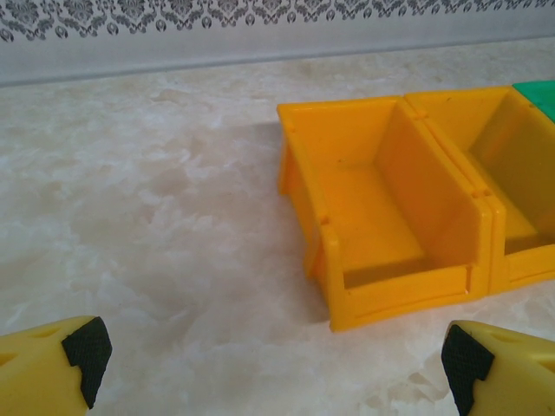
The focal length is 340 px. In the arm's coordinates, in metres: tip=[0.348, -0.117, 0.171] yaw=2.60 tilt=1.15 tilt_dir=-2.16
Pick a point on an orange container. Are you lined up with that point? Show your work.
Orange container: pixel (397, 225)
Going straight down, the gripper lands: below the picture
Gap right in the picture ≈ 0.126 m
Gap up in the picture ≈ 0.154 m
Picture right, in the arm's axes = (cos(yaw), sin(yaw)) = (cos(2.60), sin(2.60)) = (-0.857, 0.516)
Picture up, in the arm's axes = (-sin(yaw), cos(yaw)) = (-0.516, -0.857)
Move = gap right × picture right + gap up × picture up = 0.126 × (-0.857, 0.516) + 0.154 × (-0.516, -0.857) = (-0.187, -0.067) m
Target = tip + move = (0.348, -0.117) + (-0.187, -0.067) = (0.161, -0.184) m
Distance to move = √((-0.187)² + (-0.067)²) = 0.199 m
Lined up (within 0.02 m)? 0.199 ≥ 0.02, so no
